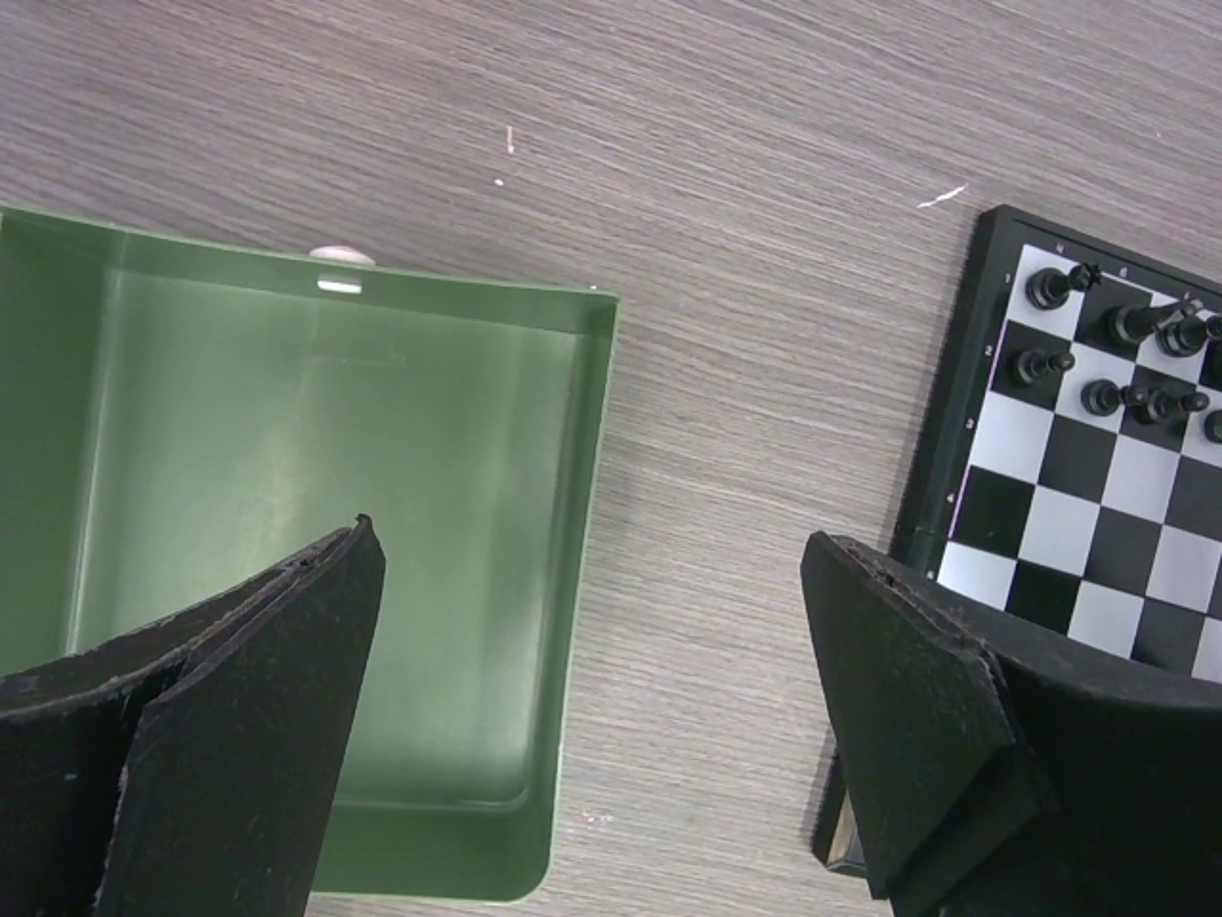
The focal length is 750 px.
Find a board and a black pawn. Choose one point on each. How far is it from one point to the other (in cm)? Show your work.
Board: pixel (1066, 516), depth ≈ 31.2 cm
Black pawn: pixel (1051, 287), depth ≈ 30.8 cm
Offset across the image ≈ 9.6 cm
Depth offset = 31.2 - 30.8 = 0.4 cm
Distance = √(offset across the image² + depth offset²) = √(9.6² + 0.4²) = 9.6 cm
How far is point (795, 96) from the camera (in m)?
0.31
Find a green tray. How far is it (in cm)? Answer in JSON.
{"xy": [210, 402], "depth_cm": 27.7}
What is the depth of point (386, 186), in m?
0.29
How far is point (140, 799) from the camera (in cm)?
7.1
